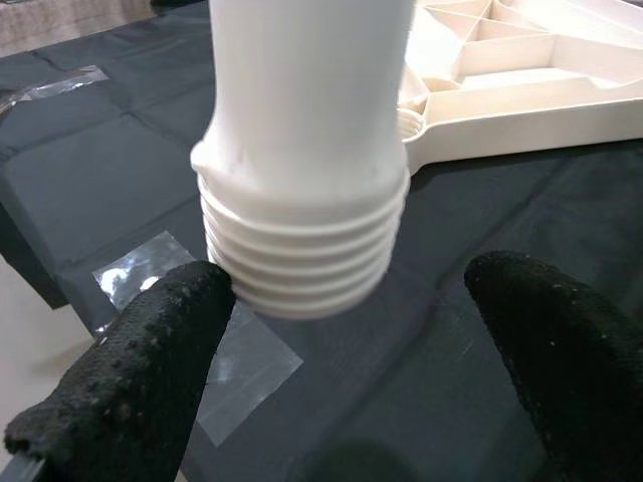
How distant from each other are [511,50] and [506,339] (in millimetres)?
453

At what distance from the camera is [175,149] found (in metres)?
0.367

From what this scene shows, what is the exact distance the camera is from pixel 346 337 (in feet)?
0.697

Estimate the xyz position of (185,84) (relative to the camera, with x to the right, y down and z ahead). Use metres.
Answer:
(-0.159, -0.177, 0.468)

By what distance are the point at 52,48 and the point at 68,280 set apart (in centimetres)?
54.7

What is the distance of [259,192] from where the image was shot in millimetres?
78

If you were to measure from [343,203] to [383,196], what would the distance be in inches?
0.41

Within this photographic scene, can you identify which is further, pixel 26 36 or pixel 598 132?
pixel 26 36

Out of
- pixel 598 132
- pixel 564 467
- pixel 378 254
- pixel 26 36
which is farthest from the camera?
pixel 26 36

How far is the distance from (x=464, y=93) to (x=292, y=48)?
0.319 m

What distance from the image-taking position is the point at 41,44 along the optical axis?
100.1 cm

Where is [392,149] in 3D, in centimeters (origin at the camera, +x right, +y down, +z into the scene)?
(1.5, -2.0, 9.0)

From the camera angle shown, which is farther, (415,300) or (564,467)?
(415,300)

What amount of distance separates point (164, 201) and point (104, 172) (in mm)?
79

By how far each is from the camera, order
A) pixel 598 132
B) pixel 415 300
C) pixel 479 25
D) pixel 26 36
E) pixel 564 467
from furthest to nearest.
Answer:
pixel 26 36, pixel 479 25, pixel 598 132, pixel 415 300, pixel 564 467

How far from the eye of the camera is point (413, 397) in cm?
18.6

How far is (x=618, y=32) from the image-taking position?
0.444m

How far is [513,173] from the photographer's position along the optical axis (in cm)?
30.5

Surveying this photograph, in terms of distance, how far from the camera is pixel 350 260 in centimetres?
8.7

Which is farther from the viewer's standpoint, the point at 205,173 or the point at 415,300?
the point at 415,300

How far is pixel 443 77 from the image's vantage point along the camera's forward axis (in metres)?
0.372

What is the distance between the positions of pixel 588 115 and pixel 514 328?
302 mm

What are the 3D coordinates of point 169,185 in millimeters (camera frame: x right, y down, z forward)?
(-124, -43, 328)
